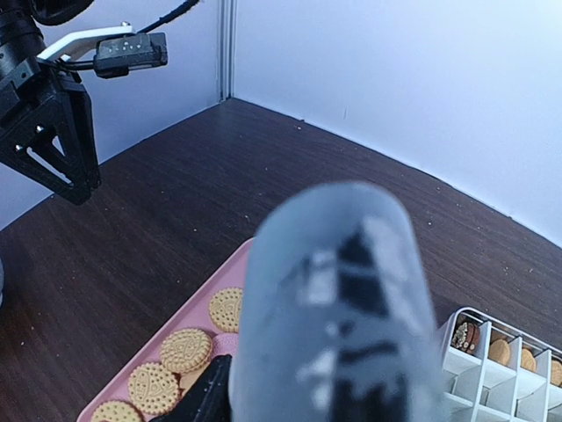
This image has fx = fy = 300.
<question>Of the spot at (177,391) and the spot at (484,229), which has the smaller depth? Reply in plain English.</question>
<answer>In this photo, of the spot at (177,391) and the spot at (484,229), the one closer to the camera is the spot at (177,391).</answer>
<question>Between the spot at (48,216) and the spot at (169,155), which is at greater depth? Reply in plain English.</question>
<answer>Ranking the spot at (48,216) and the spot at (169,155) by depth, the farther comes out as the spot at (169,155).</answer>
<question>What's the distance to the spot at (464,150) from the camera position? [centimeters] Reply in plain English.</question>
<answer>Measured from the camera, the spot at (464,150) is 46.9 cm away.</answer>
